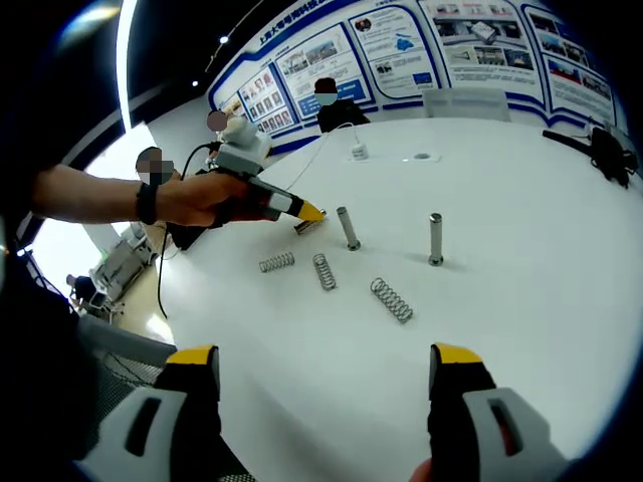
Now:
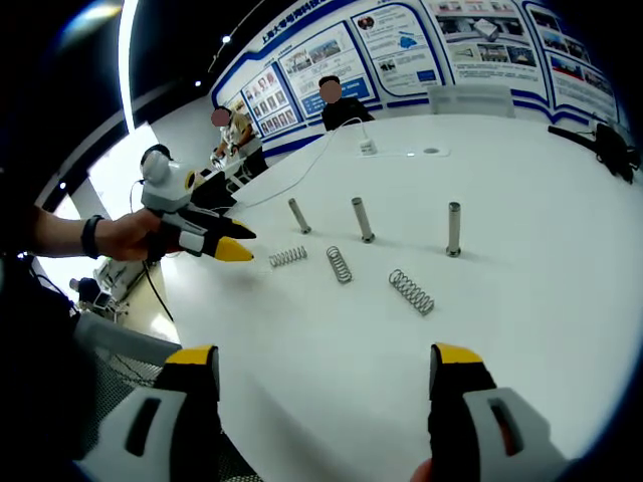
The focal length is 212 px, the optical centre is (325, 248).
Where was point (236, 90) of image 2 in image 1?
[233, 91]
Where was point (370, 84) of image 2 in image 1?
[366, 86]
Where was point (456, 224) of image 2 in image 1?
[438, 235]
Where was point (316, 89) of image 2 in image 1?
[312, 91]
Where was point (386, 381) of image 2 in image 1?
[363, 384]
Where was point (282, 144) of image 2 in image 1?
[278, 145]
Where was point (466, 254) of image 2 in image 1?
[449, 262]
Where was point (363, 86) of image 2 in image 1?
[359, 88]
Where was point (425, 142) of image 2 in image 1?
[416, 147]
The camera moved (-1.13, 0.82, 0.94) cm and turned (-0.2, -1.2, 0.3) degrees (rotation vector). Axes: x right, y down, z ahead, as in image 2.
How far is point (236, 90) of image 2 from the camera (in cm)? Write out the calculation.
Same point in image 1: (233, 91)
Lens distortion: too large to triangulate
Estimated depth ≈ 280.6 cm
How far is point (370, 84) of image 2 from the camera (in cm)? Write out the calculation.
Same point in image 1: (366, 86)
Lens distortion: too large to triangulate
Estimated depth ≈ 170.2 cm
